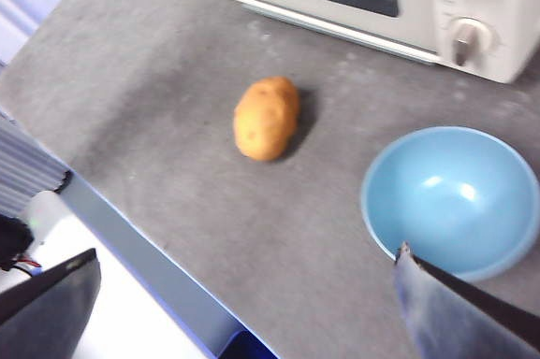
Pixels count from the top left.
### Is a 21 centimeters forward movement of the gripper going to undershoot the potato at pixel (267, 119) with the fingertips? Answer yes or no.
Yes

### To withdraw sideways from the bowl at pixel (449, 198), should the gripper move to the left or to the right?
Left

### Toward which side of the frame must the bowl at pixel (449, 198) be moved to get to the potato at pixel (267, 119)? Say left or right.
Left

